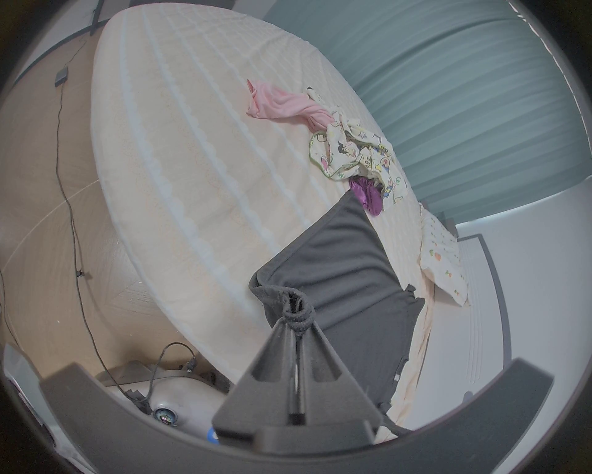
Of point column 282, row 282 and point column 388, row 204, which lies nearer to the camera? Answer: point column 282, row 282
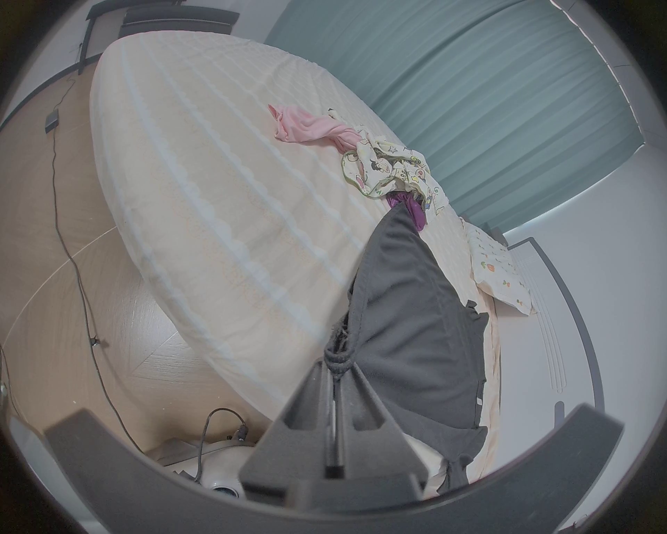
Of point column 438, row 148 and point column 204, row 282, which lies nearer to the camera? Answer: point column 204, row 282
